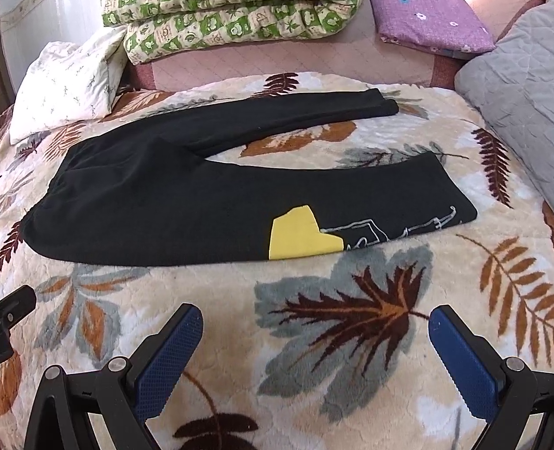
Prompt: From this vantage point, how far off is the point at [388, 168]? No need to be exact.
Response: Approx. 277 mm.

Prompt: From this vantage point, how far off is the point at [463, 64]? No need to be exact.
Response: Approx. 422 mm.

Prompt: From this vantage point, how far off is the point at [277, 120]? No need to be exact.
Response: Approx. 354 mm.

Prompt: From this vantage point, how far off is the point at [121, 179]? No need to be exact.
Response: Approx. 286 mm.

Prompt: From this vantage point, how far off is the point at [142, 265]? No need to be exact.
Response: Approx. 229 mm.

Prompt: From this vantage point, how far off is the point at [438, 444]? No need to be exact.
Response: Approx. 106 mm.

